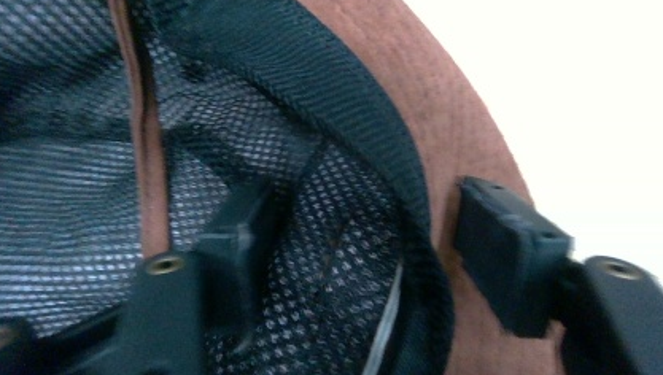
Operator: Estimate the distance from the camera to the spot at pixel (369, 350).
Robot: 9.4 cm.
Operator: Depth of the brown brim located at (463, 139) from the viewer?
Robot: 10.5 cm.
Operator: Checking: how far is the brown brim located at (463, 139) from the spot at pixel (447, 324)?
Robot: 5.4 cm.
Operator: Who's farther from the camera here, the spot at pixel (205, 175) or the spot at pixel (490, 196)?
Robot: The spot at pixel (205, 175).
Operator: Kindly provide the distance between the spot at pixel (83, 264) and the spot at pixel (369, 350).
Robot: 9.1 cm.
